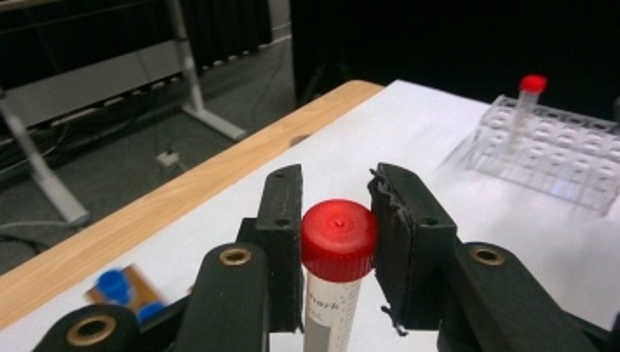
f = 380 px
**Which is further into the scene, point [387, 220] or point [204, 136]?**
Point [204, 136].

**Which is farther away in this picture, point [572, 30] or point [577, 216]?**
Point [572, 30].

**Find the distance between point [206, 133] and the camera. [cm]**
180.3 cm.

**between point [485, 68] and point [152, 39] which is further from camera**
Point [152, 39].

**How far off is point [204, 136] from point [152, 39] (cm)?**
68.2 cm.

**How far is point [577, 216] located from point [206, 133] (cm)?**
161.5 cm.

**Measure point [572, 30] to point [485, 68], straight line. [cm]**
23.2 cm.

